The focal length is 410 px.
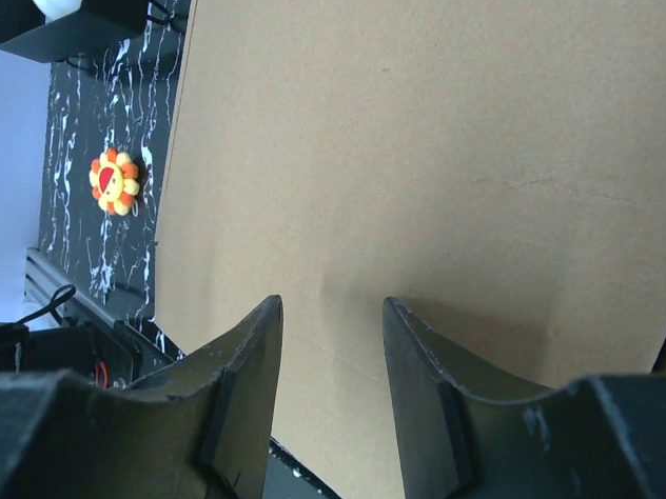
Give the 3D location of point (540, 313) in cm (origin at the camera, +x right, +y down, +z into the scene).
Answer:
(6.0, 1.8, 11.7)

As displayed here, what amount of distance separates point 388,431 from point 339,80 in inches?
5.47

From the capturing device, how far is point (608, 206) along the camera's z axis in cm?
10.6

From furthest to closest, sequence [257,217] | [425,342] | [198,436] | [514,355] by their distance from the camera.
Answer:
[257,217]
[514,355]
[425,342]
[198,436]

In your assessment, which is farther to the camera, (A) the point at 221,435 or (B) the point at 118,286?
(B) the point at 118,286

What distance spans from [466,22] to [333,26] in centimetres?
6.0

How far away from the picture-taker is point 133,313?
0.42 meters

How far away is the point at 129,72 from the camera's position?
1.407ft

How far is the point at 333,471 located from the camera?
17.6 cm

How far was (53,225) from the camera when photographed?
22.83 inches

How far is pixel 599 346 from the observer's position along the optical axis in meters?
0.11

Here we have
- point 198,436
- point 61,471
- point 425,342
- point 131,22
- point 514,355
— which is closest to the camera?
point 61,471

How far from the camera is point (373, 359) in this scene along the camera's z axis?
0.518 ft

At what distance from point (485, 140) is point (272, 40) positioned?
118 mm

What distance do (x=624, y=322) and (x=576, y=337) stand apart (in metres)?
0.01

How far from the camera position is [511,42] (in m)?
0.12

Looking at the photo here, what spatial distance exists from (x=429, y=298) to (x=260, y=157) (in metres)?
0.11

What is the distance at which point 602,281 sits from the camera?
107 mm

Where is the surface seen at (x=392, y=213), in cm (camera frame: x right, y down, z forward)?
(2.2, -1.3, 15.1)

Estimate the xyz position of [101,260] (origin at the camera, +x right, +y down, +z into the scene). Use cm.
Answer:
(-26.5, 1.3, 47.3)

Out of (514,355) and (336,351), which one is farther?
(336,351)

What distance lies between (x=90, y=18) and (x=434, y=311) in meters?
0.38

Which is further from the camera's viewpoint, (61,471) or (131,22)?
(131,22)
